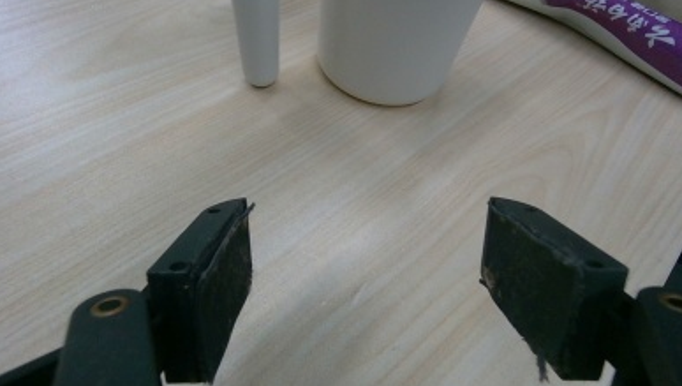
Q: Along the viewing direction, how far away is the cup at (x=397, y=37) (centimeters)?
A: I'd estimate 16.2 centimeters.
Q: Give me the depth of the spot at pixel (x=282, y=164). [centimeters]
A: 16.5 centimeters or so.
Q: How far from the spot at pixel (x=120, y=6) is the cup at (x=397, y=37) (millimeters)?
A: I get 161 millimeters.
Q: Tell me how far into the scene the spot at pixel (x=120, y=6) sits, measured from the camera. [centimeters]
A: Roughly 21.3 centimeters.
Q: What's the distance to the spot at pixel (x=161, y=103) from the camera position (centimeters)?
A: Roughly 17.6 centimeters from the viewpoint.
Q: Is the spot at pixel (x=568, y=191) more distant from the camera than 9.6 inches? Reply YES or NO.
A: NO
